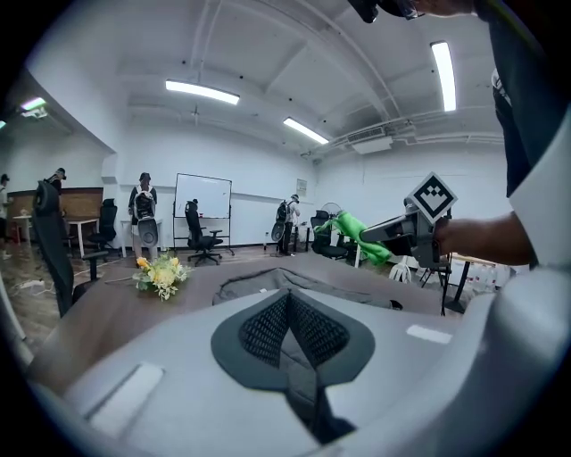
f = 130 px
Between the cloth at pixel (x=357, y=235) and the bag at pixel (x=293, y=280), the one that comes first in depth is the cloth.
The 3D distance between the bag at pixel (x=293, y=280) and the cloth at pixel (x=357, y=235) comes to 0.3m.
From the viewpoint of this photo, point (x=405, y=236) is 0.2m away.
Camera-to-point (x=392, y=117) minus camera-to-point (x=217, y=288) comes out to 1.5m.
